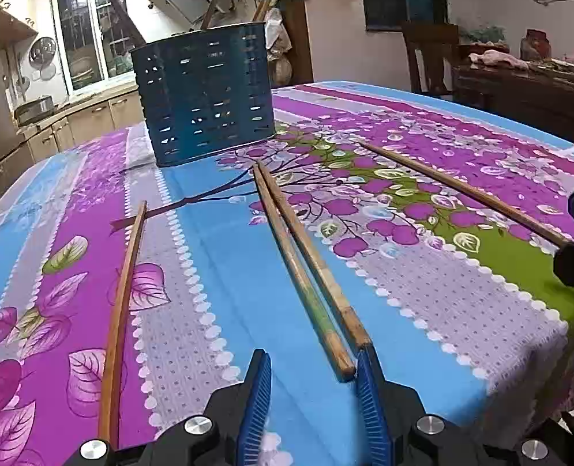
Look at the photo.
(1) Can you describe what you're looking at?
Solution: I see a table with a colourful flowered covering in a kitchen, with several thin wooden sticks lying on it and a dark blue holder with more sticks at the back.
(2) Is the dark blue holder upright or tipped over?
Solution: It's standing upright.
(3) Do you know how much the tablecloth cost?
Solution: No, I can't tell its price from what I see.
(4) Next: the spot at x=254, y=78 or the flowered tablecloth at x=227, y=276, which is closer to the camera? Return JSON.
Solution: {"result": "flowered tablecloth at x=227, y=276"}
